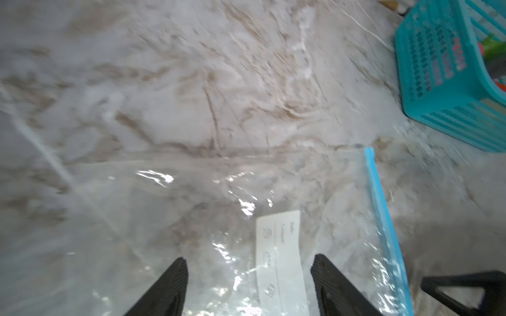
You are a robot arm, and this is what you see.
Hey, is the label located at 279,246 within 6 centimetres of your fingertips right now?
Answer:
No.
